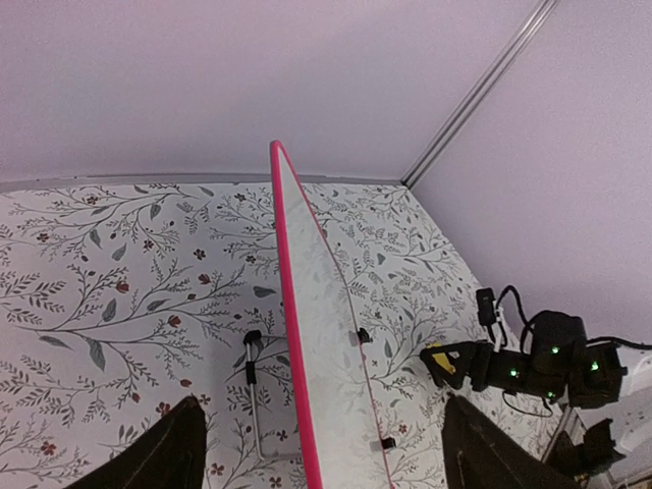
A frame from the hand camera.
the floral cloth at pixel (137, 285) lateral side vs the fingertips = left
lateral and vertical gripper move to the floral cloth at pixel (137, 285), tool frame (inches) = left: 8.7; down: 4.7
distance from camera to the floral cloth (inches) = 14.5
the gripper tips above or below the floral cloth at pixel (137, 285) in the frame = below
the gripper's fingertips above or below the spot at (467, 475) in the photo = above
